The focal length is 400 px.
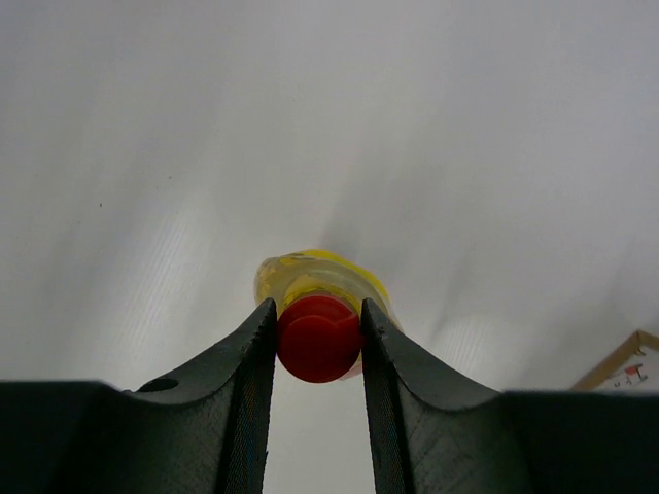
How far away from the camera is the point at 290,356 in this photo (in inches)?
4.97

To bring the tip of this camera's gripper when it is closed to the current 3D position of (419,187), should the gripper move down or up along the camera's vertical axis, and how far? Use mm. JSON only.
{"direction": "up", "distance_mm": 85}

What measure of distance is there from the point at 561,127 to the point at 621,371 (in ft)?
0.815

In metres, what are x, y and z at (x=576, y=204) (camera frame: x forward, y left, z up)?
(0.406, -0.250, 0.047)

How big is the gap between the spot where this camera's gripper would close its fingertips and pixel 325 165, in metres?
0.293

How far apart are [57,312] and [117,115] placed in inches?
8.79

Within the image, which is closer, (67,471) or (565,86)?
(67,471)

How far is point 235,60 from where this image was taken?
42.9 centimetres

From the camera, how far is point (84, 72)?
17.22 inches

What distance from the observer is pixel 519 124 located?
1.347 feet

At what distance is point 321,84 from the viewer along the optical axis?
423 mm

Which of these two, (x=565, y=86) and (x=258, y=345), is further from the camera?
(x=565, y=86)

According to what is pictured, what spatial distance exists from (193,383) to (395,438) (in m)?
0.041

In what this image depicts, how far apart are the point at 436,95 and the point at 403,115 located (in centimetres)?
4.0

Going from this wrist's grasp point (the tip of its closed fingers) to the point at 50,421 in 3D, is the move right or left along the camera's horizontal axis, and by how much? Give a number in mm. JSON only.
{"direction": "left", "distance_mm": 19}

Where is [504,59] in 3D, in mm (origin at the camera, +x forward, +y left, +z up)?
(413, -181, 198)

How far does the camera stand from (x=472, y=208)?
41.2cm

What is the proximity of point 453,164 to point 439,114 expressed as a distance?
0.176 feet

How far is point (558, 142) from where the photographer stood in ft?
1.339

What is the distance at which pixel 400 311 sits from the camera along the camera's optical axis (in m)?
0.413

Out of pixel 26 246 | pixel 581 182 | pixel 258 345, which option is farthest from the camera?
pixel 26 246

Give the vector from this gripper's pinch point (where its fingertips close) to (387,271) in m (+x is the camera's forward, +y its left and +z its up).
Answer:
(0.266, -0.064, -0.001)

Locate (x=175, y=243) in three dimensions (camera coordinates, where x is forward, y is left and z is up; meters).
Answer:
(0.427, 0.163, 0.007)

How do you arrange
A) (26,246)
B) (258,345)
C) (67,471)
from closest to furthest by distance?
1. (67,471)
2. (258,345)
3. (26,246)

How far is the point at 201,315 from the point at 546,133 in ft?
1.324

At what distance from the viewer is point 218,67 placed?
1.409 ft
